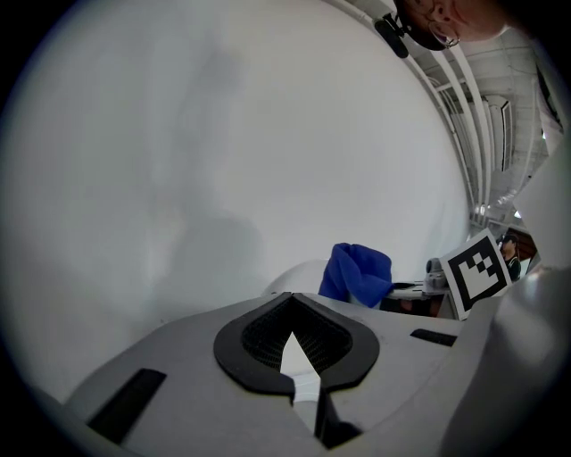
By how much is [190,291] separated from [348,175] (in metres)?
0.914

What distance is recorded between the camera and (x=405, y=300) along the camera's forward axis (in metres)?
0.106

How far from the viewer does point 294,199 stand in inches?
21.07

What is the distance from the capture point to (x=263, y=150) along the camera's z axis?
0.446m

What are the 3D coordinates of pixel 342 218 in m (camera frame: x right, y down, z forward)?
(0.259, -0.045, 0.626)

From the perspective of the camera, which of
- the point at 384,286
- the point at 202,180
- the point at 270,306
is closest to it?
the point at 270,306

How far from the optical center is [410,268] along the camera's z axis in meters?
1.060

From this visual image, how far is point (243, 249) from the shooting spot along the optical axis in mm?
532

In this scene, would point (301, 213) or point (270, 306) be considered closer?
point (270, 306)

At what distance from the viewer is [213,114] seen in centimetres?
35.2

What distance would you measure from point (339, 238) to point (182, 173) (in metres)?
0.730

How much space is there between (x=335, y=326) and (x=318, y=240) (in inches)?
22.56

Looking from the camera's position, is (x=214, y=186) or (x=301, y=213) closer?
(x=214, y=186)

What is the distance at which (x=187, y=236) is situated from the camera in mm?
454

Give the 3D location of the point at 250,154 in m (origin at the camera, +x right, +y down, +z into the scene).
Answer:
(-0.137, -0.260, 0.438)

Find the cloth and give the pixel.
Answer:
(358,275)

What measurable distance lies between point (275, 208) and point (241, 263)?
0.275 meters

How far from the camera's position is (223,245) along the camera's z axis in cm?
50.4
